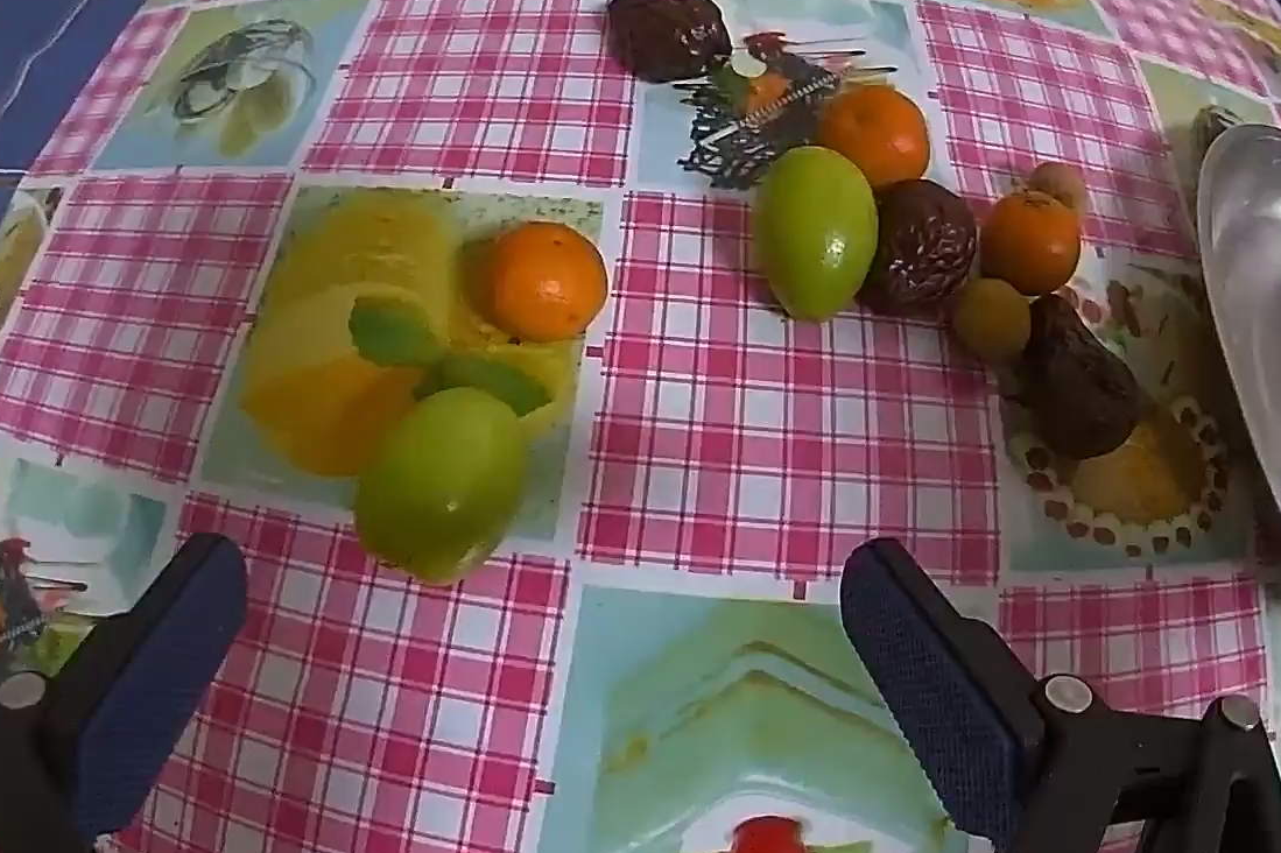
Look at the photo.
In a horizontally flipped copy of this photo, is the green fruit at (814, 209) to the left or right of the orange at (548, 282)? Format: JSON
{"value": "left"}
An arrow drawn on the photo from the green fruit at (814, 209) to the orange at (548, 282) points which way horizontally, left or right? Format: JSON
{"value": "left"}
